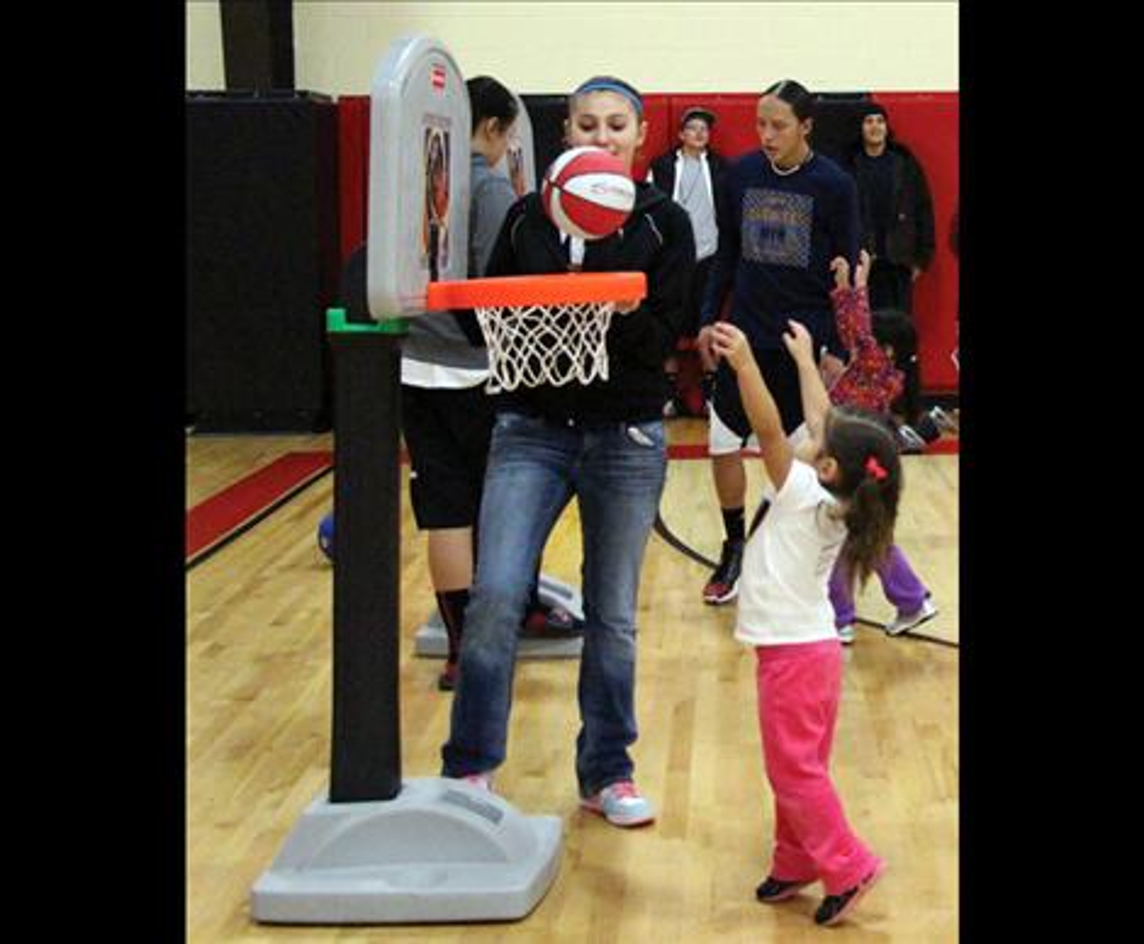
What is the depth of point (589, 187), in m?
4.40
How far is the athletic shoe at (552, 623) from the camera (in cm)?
676.2
